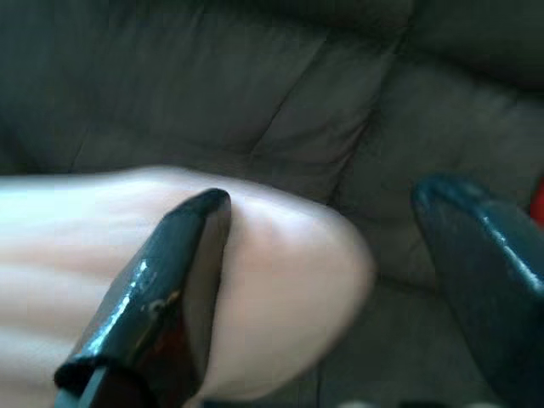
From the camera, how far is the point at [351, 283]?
10.9 cm

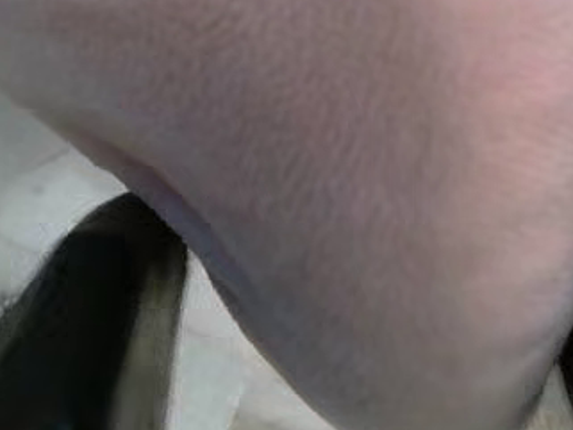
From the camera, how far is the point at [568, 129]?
6.1 cm

